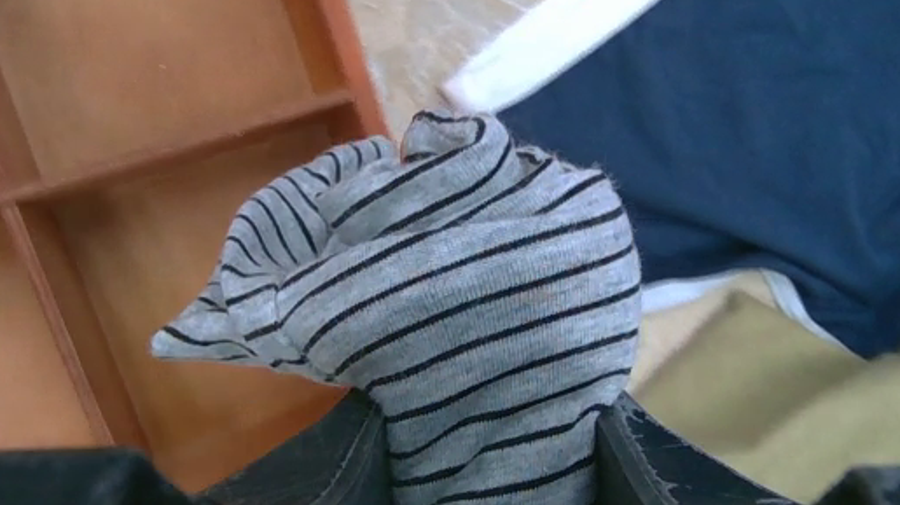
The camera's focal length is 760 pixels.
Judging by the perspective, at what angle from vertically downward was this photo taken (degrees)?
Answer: 19°
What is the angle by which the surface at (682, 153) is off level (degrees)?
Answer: 12°
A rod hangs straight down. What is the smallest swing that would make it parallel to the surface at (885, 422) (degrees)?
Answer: 78°
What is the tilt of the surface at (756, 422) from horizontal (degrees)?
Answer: 73°
